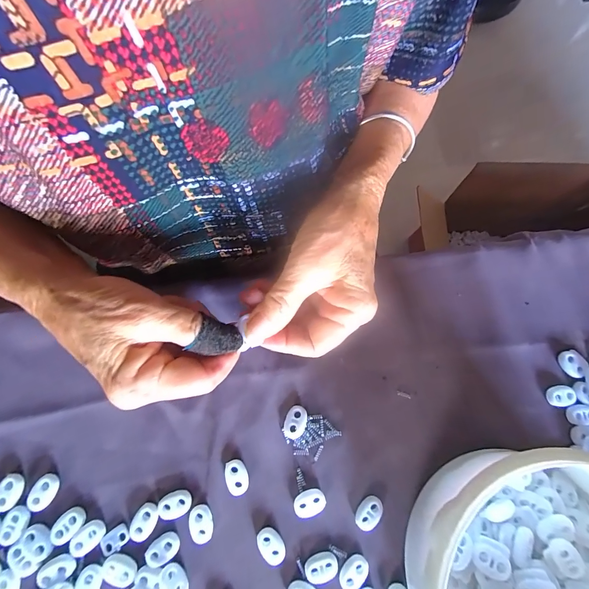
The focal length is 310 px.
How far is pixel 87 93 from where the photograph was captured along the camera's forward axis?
0.134 m

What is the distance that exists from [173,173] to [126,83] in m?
0.055

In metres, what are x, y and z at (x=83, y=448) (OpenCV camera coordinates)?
(-0.153, 0.111, 0.222)

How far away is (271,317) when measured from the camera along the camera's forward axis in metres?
0.184

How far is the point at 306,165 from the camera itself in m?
0.203

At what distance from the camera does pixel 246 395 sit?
0.770 feet

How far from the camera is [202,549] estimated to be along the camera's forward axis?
210mm

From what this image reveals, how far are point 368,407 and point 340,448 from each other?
0.037m

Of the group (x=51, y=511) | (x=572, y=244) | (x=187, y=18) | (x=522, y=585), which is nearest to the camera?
(x=187, y=18)

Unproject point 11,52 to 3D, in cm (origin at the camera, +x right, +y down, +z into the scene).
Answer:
(-10.9, -9.3, 11.8)

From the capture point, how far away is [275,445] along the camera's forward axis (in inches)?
8.99

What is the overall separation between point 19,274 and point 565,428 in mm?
393

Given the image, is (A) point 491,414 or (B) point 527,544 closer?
(B) point 527,544

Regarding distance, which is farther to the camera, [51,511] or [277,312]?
[51,511]

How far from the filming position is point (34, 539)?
203mm

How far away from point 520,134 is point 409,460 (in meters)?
1.763

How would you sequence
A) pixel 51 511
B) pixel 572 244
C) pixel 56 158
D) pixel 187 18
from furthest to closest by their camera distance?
pixel 572 244 > pixel 51 511 > pixel 56 158 > pixel 187 18

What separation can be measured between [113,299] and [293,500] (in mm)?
183

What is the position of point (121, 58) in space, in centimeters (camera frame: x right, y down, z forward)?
(-7.2, -9.8, 12.8)

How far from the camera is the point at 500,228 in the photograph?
755 millimetres

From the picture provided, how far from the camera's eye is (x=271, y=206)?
217 mm

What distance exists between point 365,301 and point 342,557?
7.06 inches

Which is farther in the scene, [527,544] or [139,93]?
[527,544]
